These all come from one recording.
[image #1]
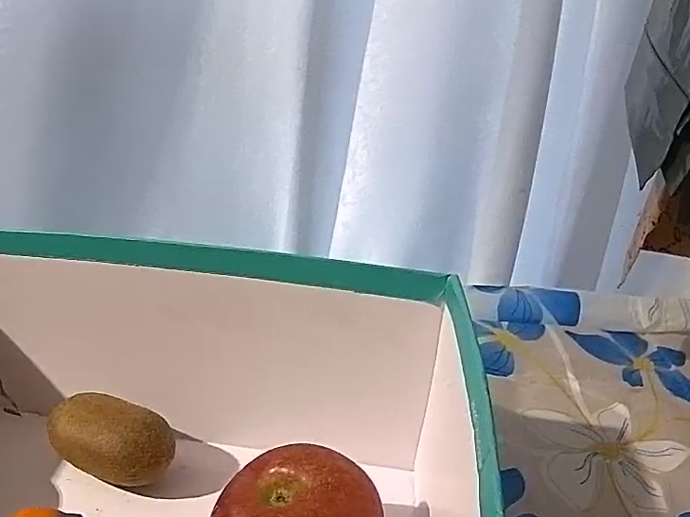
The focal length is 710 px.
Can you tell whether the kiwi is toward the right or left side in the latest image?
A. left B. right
A.
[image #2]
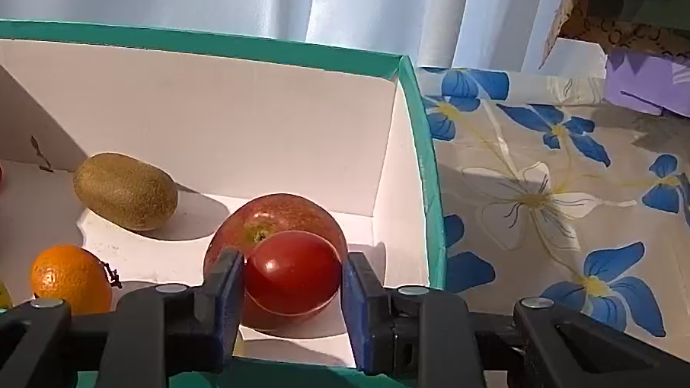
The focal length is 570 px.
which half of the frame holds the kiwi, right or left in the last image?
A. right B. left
B.
